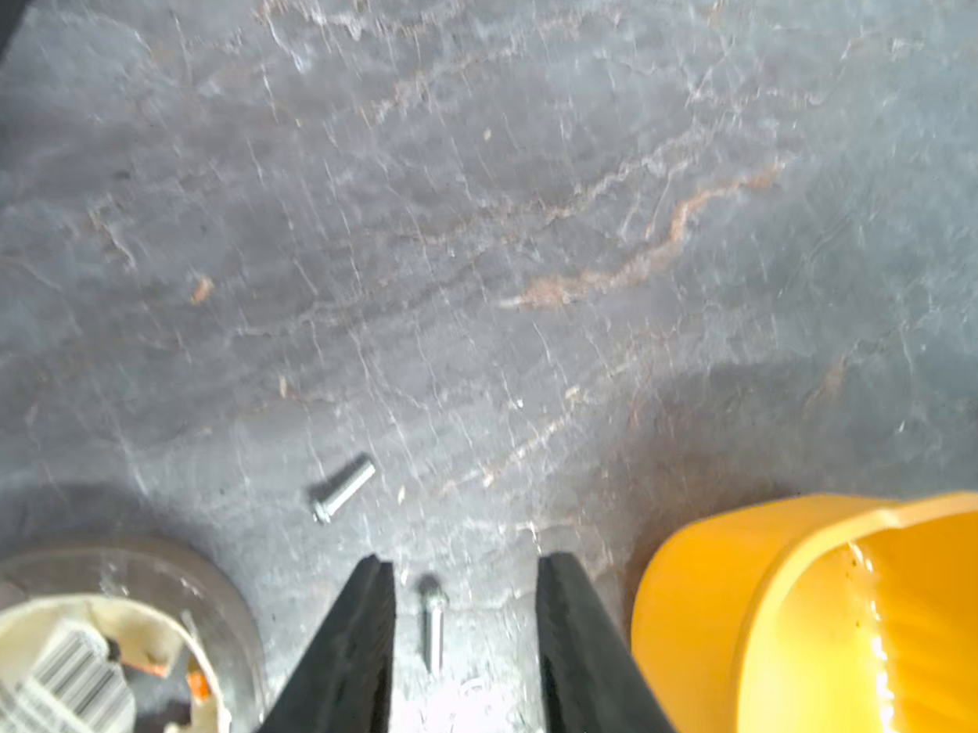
The thin grey screw at (364, 471) closer than 4 centimetres to the fingertips? Return JSON.
Answer: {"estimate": false}
